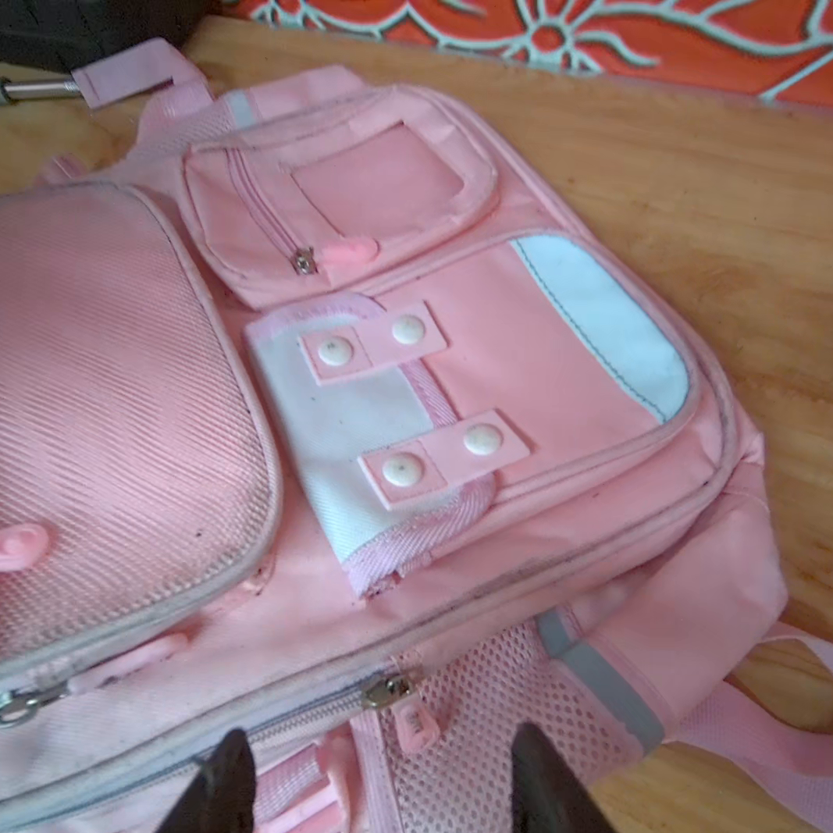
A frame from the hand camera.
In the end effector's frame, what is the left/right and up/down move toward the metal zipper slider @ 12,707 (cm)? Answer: 9.7 cm to the left, 3.3 cm down
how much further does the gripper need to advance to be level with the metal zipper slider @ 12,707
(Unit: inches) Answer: 1.4 in
